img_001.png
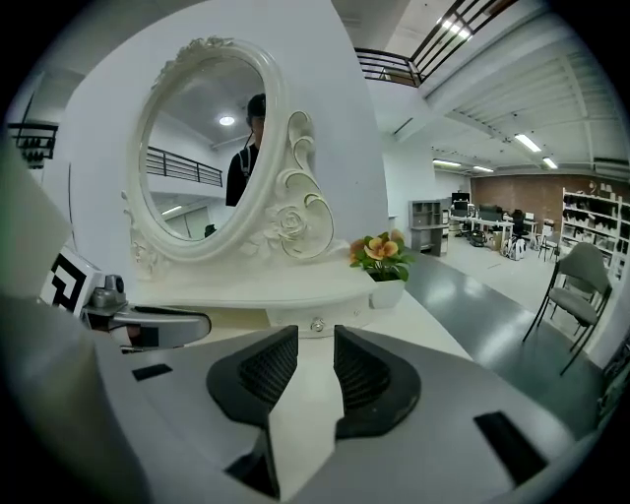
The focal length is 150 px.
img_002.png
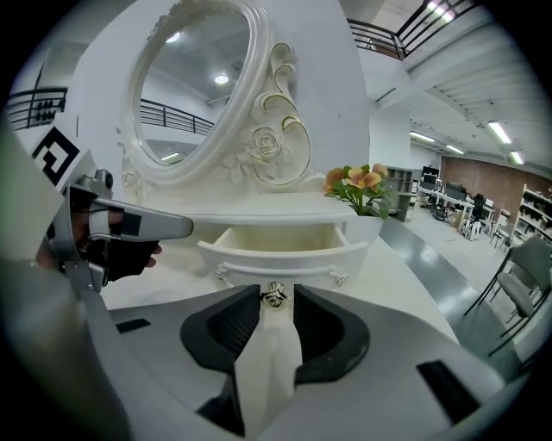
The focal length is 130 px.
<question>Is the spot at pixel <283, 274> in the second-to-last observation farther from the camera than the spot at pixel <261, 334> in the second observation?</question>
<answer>Yep.</answer>
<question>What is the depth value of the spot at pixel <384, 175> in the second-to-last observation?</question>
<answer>Roughly 316 mm.</answer>
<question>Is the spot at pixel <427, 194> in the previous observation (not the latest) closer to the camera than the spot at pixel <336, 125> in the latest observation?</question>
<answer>Nope.</answer>
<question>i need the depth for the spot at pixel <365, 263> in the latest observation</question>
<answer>Roughly 181 mm.</answer>
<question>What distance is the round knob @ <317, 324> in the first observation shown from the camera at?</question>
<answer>Roughly 216 mm.</answer>
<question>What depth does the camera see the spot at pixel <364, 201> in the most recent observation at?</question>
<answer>Roughly 190 mm.</answer>
